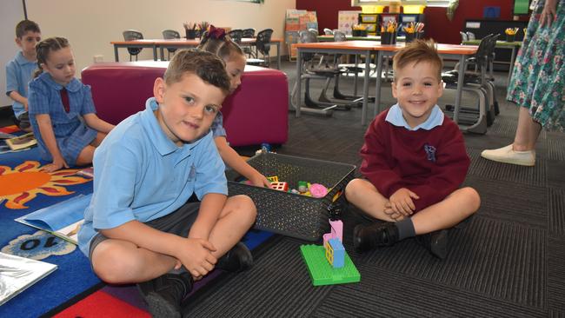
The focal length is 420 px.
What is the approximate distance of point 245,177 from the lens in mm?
1792

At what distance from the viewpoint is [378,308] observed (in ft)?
3.71

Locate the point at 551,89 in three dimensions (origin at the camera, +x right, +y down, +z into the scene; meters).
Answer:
(1.39, -0.36, 2.18)

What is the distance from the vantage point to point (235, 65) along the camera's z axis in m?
1.77

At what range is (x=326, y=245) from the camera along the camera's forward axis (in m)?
1.35

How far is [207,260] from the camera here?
109 cm

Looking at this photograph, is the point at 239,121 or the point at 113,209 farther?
the point at 239,121

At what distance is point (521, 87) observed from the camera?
2383mm

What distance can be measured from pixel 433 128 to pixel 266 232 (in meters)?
0.71

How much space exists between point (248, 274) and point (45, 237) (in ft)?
2.51

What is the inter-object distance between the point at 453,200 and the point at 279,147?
1.45m

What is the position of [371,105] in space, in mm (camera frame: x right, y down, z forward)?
(919, -552, 4363)

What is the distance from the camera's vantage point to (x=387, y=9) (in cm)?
827

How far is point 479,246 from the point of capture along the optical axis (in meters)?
1.48

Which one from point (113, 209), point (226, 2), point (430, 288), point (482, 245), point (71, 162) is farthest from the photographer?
point (226, 2)

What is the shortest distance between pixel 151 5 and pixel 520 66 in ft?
15.7

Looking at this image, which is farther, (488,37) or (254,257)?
(488,37)

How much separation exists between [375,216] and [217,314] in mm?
696

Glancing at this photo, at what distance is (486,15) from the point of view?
7.42 metres

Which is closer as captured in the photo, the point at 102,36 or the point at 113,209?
the point at 113,209

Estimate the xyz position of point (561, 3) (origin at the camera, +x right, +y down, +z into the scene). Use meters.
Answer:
(1.41, -0.78, 2.13)

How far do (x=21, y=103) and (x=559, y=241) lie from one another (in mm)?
3286

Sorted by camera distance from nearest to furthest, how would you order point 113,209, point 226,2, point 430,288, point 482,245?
point 113,209 → point 430,288 → point 482,245 → point 226,2
